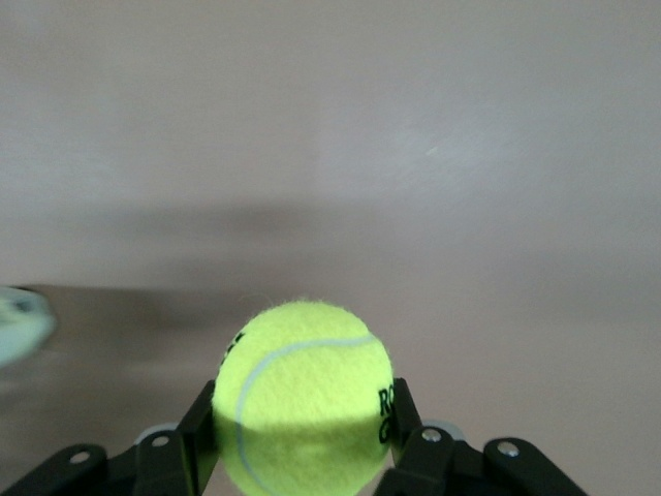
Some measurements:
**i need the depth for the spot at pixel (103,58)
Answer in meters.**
0.380 meters

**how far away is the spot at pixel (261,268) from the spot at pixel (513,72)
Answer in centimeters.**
30.6 centimeters

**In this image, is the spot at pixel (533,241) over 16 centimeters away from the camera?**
yes

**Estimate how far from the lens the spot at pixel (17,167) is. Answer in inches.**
15.7 inches

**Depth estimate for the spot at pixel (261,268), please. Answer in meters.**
0.407 meters

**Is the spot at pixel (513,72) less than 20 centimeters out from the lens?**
no

